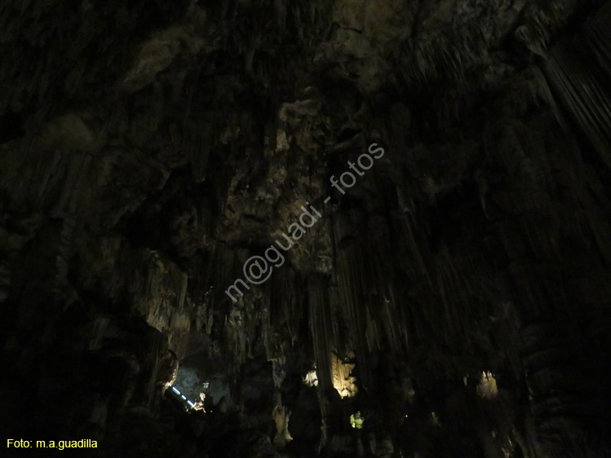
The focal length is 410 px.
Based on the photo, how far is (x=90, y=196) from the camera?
7.18 metres

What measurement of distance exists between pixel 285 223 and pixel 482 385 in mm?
7322

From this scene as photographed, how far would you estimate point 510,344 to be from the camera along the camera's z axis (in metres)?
8.76

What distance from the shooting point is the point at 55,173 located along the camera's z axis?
6371 mm

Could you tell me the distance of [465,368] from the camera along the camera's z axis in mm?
11442

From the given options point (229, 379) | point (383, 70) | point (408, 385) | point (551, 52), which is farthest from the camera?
point (229, 379)

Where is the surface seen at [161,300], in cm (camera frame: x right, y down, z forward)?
(-354, 176, 1020)

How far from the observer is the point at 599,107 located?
5.84 metres

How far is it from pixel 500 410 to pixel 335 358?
15.7 ft

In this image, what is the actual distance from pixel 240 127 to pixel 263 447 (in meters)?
7.58

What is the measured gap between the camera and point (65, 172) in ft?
21.3

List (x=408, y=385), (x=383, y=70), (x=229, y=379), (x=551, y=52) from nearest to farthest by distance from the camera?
(x=551, y=52) < (x=383, y=70) < (x=408, y=385) < (x=229, y=379)

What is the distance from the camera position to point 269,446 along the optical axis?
1020 centimetres

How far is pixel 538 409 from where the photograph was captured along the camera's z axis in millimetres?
5300

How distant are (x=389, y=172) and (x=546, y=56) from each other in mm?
3423

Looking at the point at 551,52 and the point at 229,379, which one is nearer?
the point at 551,52

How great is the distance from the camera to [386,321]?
32.7 feet

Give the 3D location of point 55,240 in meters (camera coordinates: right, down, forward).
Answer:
(-3.63, 0.16, 6.02)

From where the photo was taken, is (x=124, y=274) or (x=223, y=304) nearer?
(x=124, y=274)

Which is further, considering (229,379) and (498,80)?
(229,379)

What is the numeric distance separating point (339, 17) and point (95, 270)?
614cm

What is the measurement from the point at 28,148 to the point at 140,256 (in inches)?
128

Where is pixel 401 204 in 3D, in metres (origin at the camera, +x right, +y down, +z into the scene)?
(2.03, -0.51, 8.74)
